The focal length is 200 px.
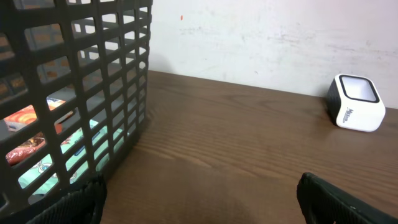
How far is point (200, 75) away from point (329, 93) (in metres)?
0.355

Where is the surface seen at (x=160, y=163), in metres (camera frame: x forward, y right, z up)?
(0.323, -0.064, -0.082)

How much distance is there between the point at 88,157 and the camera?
219mm

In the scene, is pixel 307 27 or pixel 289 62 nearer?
pixel 307 27

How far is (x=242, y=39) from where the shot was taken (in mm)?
544

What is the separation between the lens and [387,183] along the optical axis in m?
0.322

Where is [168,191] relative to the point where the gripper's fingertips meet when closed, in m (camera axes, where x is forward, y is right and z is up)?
(0.186, -0.043, -0.077)

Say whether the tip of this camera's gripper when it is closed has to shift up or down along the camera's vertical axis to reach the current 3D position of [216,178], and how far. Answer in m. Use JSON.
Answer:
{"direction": "down", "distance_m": 0.067}

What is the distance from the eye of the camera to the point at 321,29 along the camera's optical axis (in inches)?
19.50

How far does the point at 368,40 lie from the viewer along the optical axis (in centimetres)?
48.7

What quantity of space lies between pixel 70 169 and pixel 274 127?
0.370 m

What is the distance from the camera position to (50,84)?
14.2 centimetres

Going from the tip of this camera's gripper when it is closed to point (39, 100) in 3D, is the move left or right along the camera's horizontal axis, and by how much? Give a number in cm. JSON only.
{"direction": "left", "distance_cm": 10.9}

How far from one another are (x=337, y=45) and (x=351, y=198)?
564mm

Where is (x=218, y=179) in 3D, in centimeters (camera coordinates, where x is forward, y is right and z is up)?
(30.5, 2.9, -10.1)

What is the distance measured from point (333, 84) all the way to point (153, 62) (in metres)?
0.501

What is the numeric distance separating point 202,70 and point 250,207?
16.98 inches

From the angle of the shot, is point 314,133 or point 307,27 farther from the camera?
point 307,27

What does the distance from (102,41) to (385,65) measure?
64.8 centimetres

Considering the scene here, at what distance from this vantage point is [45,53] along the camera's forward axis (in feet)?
0.429

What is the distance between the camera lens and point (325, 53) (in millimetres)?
519

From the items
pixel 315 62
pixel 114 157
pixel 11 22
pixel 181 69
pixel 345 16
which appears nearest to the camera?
pixel 11 22

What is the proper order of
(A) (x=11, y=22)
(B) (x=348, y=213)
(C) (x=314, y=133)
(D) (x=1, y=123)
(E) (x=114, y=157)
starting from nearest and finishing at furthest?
1. (B) (x=348, y=213)
2. (A) (x=11, y=22)
3. (E) (x=114, y=157)
4. (D) (x=1, y=123)
5. (C) (x=314, y=133)

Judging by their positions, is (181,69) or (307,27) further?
(181,69)

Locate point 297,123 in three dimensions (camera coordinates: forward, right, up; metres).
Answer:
(0.448, 0.217, -0.026)

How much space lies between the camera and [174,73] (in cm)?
63.6

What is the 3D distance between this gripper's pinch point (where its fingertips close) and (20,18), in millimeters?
130
